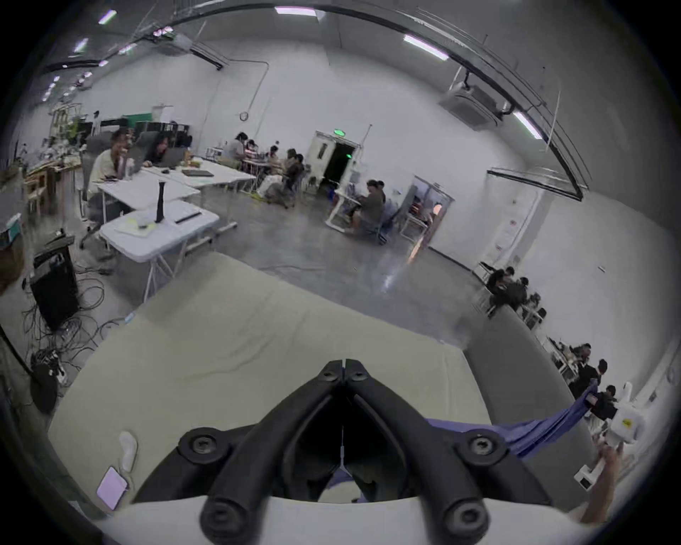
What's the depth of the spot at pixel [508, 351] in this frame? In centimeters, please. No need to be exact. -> 94
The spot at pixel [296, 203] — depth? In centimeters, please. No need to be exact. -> 495
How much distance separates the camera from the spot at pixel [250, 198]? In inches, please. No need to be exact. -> 155
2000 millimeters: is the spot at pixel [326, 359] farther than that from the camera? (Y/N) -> N
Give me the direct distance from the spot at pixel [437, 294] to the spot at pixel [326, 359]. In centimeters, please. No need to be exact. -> 347
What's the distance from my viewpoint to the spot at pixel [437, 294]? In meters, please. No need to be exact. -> 3.71
